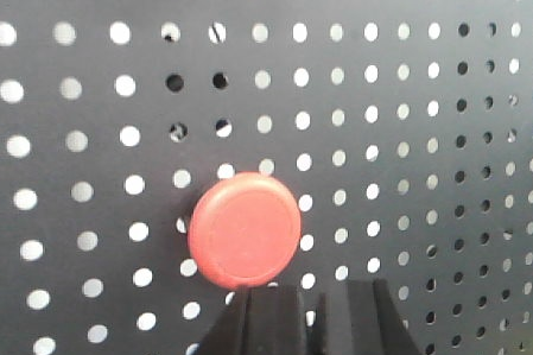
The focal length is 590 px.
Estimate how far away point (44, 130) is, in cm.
17.0
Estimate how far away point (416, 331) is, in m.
0.266
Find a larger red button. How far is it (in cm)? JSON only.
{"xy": [245, 229], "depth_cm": 18.1}
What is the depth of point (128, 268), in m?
0.190
